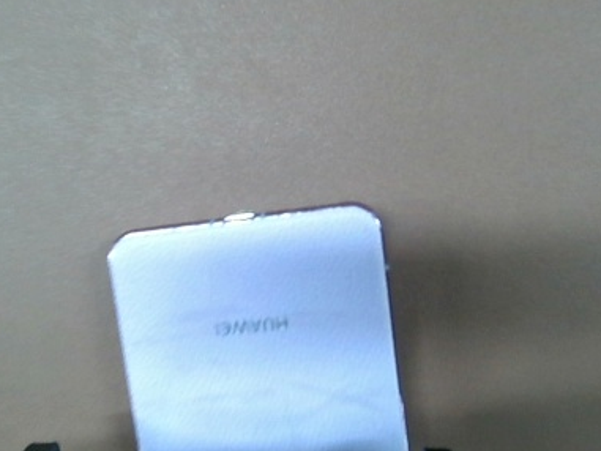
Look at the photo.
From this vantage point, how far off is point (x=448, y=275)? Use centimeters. 17.9cm.
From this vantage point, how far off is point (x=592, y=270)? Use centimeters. 17.9cm.
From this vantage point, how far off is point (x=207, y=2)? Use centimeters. 17.6cm.
